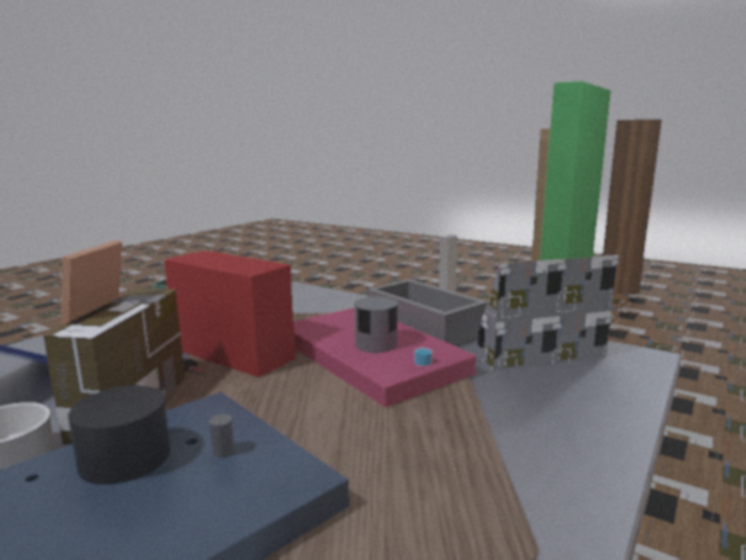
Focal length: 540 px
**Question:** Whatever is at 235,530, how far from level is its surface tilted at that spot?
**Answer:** ~0 degrees.

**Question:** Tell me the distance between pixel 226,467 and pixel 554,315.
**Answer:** ~32.0 centimetres.

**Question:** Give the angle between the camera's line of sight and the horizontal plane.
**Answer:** ~15 degrees.

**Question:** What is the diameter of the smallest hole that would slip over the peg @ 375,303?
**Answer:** ~4.0 centimetres.

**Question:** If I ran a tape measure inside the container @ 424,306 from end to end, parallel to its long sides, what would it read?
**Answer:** ~11.0 centimetres.

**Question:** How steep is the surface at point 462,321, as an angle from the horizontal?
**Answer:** ~90 degrees.

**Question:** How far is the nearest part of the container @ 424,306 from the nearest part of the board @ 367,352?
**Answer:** ~1.0 centimetres.

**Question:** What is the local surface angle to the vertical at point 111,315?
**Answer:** ~89 degrees.

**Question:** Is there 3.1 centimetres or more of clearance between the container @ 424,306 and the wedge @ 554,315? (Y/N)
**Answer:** N.

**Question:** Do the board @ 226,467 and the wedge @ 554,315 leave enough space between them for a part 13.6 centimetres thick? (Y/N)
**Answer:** Y.

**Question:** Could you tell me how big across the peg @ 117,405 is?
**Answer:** ~5.2 centimetres.

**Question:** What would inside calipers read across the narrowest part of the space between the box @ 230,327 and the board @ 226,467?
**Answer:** ~6.3 centimetres.

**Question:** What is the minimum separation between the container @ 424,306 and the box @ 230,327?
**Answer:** ~12.7 centimetres.

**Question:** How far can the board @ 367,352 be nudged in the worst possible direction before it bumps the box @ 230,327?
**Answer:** ~1.2 centimetres.

